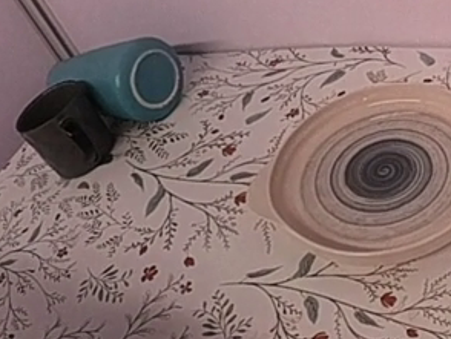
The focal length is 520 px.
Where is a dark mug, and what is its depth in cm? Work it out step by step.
Pixel: (62, 125)
Endpoints: (36, 149), (99, 111)
Apparent size = √((99 - 36)² + (149 - 111)²) = 74 px
Actual size ≈ 8.5 cm
Distance = focal length · actual size / apparent size = 520 · 8.5 / 74 = 59.7 cm
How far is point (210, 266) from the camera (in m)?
0.427
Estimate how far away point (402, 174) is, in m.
0.392
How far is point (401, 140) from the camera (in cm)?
41.9
